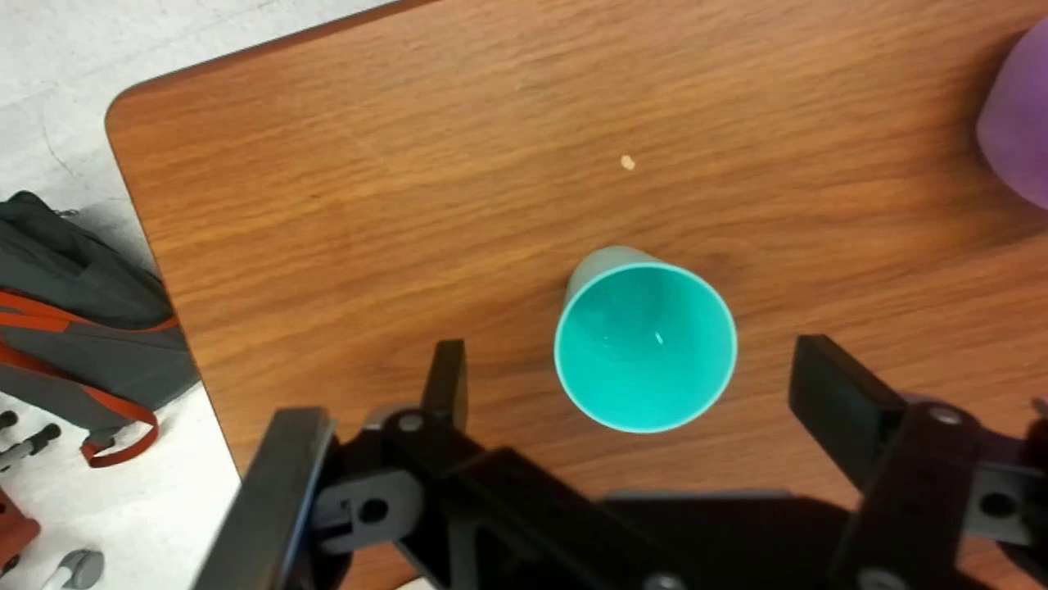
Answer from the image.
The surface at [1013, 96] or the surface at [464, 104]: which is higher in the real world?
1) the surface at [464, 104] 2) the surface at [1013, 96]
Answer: 2
